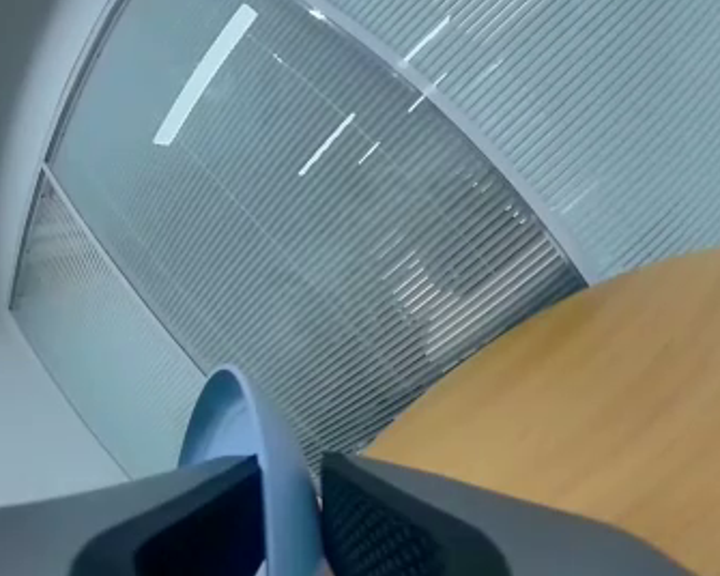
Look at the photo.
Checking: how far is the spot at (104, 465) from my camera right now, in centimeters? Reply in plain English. The estimated depth of the spot at (104, 465) from the camera is 135 centimeters.
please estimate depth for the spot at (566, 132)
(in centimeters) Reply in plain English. Along the camera's viewing axis, the spot at (566, 132) is 66 centimeters out.
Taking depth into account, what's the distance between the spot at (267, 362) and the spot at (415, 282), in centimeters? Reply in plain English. The distance from the spot at (267, 362) to the spot at (415, 282) is 52 centimeters.
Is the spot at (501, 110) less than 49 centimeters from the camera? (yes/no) no
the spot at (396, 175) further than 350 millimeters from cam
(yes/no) yes
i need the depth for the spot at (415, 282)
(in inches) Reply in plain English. The estimated depth of the spot at (415, 282) from the camera is 33 inches.
